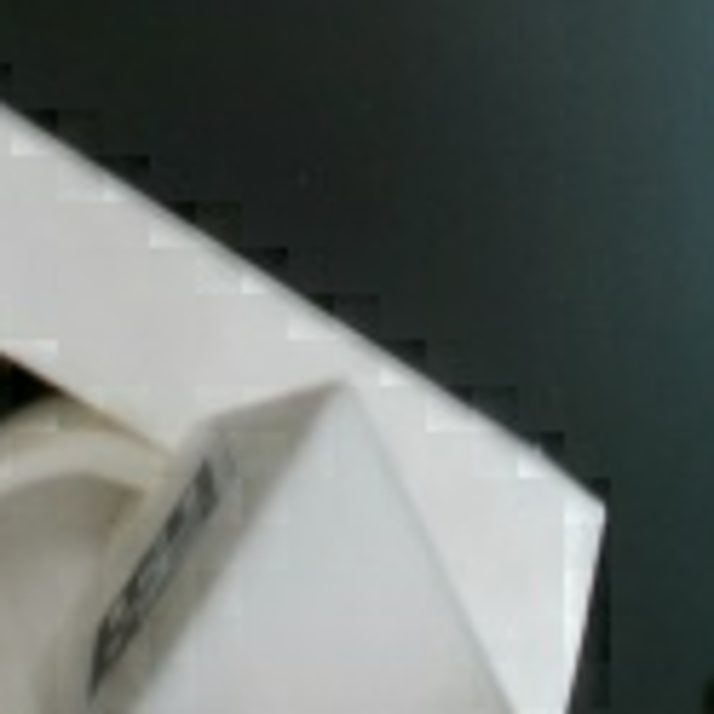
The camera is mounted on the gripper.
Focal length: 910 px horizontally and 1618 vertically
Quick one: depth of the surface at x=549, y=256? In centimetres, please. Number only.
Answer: 19.4
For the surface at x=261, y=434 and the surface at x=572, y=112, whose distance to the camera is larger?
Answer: surface at x=572, y=112
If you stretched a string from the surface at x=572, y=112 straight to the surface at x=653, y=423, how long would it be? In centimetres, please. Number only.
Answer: 4.1
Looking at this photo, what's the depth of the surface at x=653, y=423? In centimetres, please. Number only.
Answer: 20.2
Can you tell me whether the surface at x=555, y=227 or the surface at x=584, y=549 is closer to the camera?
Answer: surface at x=584, y=549
